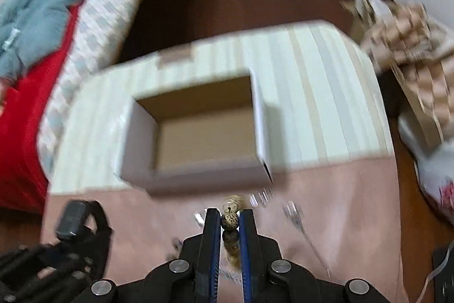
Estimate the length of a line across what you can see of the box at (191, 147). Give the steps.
Actual size ≈ 14.1 cm
Edge pixels: (185, 87), (197, 191)
Size in the image = √((197 - 185)² + (191 - 87)²) = 105 px
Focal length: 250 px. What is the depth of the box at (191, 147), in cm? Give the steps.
Depth = focal length × actual size / size in the image = 250 × 14.1 / 105 = 33.6 cm
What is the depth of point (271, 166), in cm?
31.4
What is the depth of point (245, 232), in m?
0.102
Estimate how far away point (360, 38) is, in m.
0.674
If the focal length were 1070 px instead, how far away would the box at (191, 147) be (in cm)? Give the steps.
Depth = focal length × actual size / size in the image = 1070 × 14.1 / 105 = 143.7 cm
